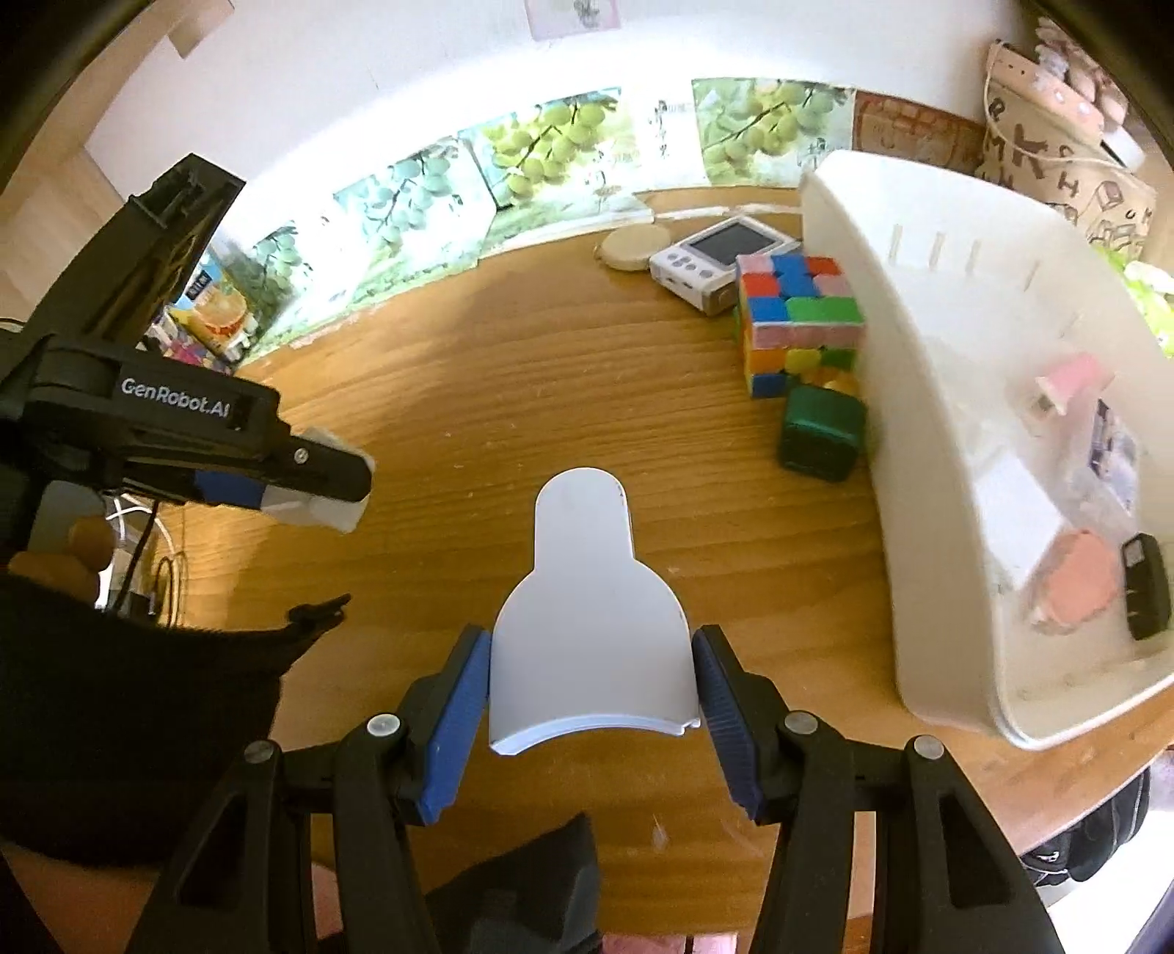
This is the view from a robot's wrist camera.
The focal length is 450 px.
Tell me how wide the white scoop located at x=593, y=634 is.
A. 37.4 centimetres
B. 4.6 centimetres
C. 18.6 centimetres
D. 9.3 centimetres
B
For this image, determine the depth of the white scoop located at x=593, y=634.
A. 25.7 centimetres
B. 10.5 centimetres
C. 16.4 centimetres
B
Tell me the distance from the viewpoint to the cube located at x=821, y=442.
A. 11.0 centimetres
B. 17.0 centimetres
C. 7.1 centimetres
B
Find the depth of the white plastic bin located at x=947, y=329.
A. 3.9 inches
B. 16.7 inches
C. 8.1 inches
C
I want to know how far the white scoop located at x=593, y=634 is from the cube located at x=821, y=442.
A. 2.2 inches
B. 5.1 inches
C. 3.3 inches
B
